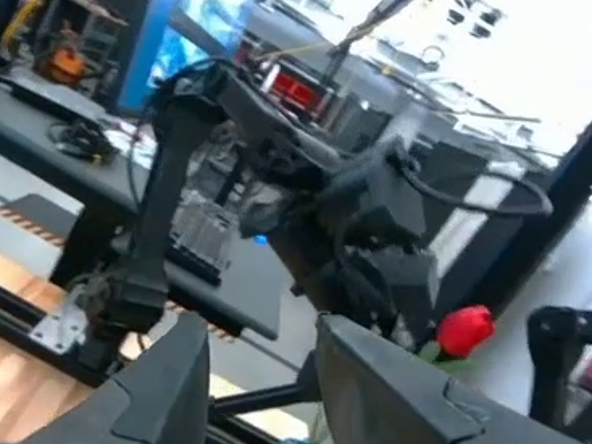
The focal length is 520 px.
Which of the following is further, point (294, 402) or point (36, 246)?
point (36, 246)

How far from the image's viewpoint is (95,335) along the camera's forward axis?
2.096 feet

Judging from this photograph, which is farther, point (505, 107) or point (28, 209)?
point (505, 107)

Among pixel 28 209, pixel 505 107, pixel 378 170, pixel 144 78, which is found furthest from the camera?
pixel 505 107

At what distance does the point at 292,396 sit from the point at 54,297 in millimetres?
387

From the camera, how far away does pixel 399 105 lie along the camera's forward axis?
5486 mm

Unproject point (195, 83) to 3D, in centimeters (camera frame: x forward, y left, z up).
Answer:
(60.9, 11.8, 16.2)

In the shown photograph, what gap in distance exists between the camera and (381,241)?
42.0 centimetres

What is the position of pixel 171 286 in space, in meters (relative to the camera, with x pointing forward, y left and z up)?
(0.918, 0.225, -0.116)

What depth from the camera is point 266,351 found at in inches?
117.39

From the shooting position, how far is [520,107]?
5.266 metres

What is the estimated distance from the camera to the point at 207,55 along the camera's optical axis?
124.6 cm

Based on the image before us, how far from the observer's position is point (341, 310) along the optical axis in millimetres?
458

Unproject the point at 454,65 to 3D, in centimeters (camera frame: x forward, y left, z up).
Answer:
(525.9, -146.3, 147.4)

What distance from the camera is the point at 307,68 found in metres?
5.442

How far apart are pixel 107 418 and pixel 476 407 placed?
0.047 meters

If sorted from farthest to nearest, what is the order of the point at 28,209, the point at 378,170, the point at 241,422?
1. the point at 28,209
2. the point at 241,422
3. the point at 378,170

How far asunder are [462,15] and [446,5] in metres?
0.171

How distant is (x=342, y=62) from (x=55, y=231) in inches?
139.45

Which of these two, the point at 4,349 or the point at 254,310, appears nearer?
the point at 4,349

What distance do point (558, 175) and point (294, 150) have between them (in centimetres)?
31.5

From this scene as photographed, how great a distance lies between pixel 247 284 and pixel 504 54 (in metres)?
4.805

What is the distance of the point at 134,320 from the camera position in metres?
0.621
